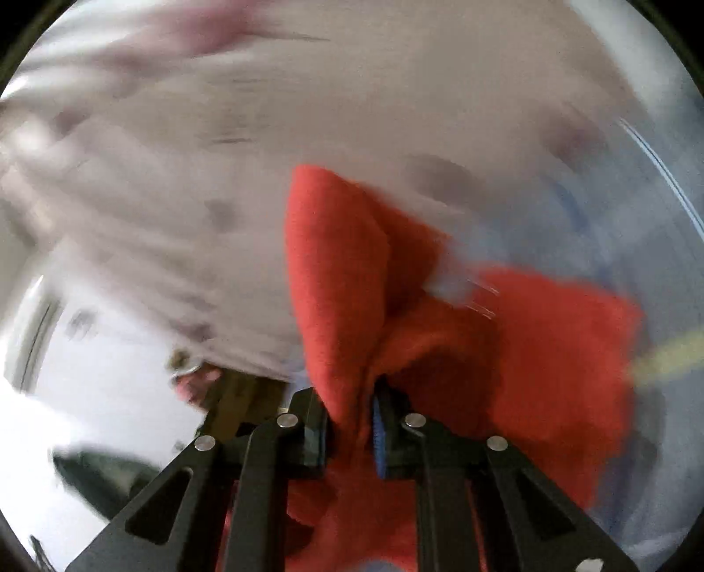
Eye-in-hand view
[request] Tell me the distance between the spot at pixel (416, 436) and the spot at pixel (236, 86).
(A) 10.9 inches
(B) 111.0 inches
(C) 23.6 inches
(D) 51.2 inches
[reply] (A)
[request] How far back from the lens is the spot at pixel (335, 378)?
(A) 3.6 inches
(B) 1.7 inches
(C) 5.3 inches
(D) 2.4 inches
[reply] (A)
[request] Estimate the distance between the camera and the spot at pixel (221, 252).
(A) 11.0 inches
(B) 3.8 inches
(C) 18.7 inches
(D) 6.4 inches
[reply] (C)
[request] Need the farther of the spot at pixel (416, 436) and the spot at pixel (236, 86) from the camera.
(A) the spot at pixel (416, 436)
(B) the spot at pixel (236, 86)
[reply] (B)
